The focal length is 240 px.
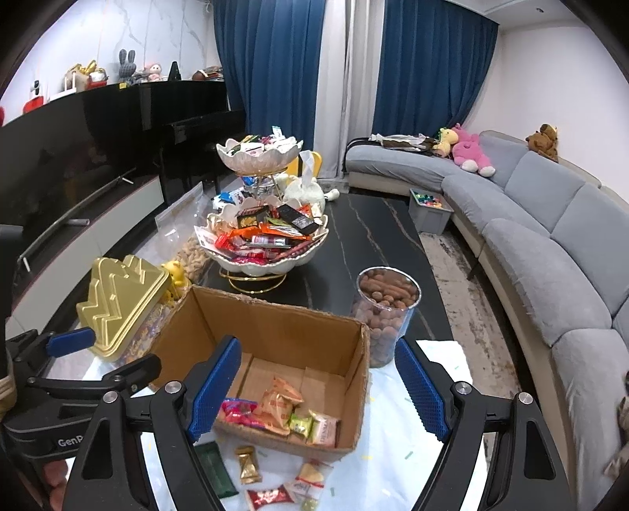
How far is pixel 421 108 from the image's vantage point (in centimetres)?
190.8

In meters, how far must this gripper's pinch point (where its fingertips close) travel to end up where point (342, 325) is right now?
0.15

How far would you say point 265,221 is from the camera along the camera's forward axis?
515 millimetres

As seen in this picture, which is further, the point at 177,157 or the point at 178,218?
the point at 177,157

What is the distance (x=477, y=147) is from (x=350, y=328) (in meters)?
2.32

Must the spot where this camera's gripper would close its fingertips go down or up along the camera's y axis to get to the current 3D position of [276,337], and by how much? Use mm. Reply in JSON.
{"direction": "down", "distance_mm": 55}

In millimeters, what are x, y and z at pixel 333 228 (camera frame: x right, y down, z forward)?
(48, -130, 738)

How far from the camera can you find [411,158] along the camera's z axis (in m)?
1.62

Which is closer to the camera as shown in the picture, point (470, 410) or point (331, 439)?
point (470, 410)

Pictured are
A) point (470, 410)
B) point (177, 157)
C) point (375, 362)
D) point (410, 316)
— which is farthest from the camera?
point (177, 157)

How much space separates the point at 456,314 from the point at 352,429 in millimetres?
1021

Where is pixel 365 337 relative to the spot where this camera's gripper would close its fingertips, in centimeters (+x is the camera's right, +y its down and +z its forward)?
(5.1, 3.7, 12.8)

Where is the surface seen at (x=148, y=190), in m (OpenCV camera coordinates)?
(-1.113, -0.528, 1.248)

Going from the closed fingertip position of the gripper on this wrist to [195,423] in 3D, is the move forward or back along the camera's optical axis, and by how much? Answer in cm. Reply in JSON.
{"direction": "back", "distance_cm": 6.7}

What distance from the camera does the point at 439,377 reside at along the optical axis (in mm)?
82

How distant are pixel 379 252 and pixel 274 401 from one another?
1.594 feet

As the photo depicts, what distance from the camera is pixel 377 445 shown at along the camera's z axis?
275 millimetres

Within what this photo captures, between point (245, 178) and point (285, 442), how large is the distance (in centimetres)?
82.8

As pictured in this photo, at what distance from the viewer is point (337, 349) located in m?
0.31

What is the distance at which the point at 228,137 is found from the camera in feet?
6.21

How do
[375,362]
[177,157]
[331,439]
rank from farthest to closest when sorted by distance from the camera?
[177,157], [375,362], [331,439]

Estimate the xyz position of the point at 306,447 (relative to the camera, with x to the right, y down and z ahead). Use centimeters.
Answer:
(-0.9, 14.7, 16.4)

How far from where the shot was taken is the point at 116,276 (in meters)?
0.28

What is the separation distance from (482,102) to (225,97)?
9.384ft

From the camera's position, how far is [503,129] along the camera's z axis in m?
1.73

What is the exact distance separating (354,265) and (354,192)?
4.636 ft

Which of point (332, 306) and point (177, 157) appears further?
point (177, 157)
